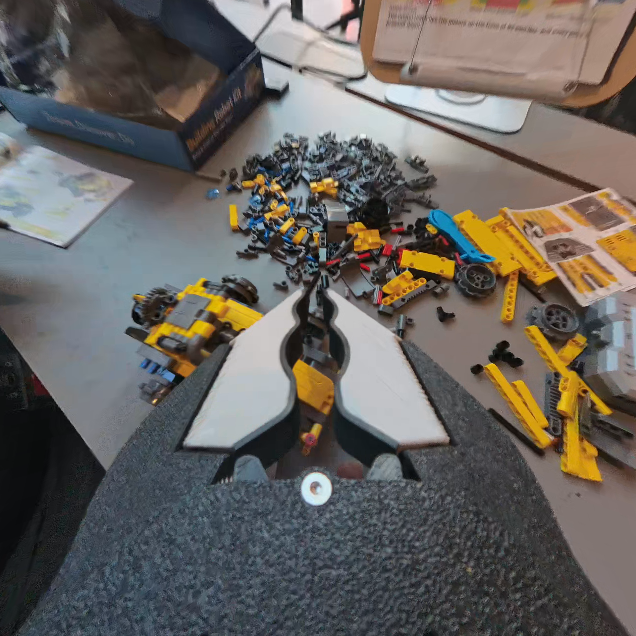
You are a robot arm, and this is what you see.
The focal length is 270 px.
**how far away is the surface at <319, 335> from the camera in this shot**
23.2 cm.

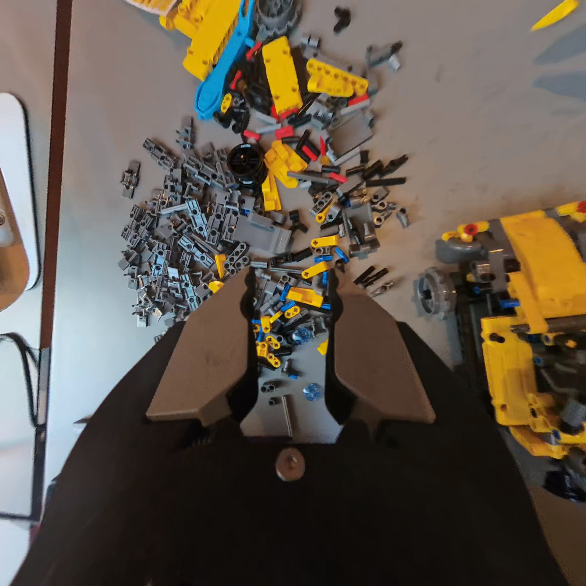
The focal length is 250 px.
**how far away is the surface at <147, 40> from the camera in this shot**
24.3 cm.

